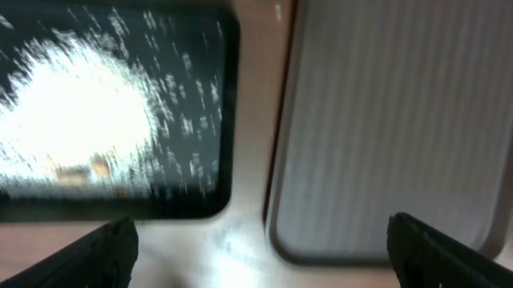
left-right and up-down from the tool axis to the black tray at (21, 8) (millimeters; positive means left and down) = (+198, -54)
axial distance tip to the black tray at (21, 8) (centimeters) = 19
